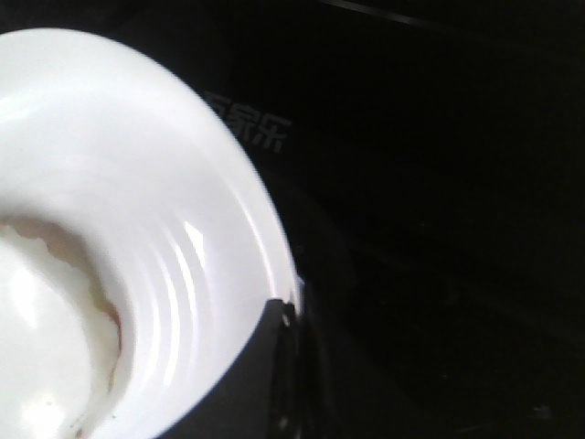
The plate seen at 164,183 nearer to the lens than the spot at pixel 440,333? (yes/no) yes
From where the camera stands, is the spot at pixel 531,352 or the spot at pixel 171,107 closer? the spot at pixel 171,107
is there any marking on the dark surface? yes, there are some faint grey chinese characters on it.
Give me the depth of the spot seen at 42,347. Answer in cm. 14.4 cm
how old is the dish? i can't tell how old it is from a photo.
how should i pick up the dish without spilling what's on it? grip it firmly by the rim and keep it level as you lift.
Which of these is closer to the viewer: the spot at pixel 184,394 or the spot at pixel 441,352? the spot at pixel 184,394
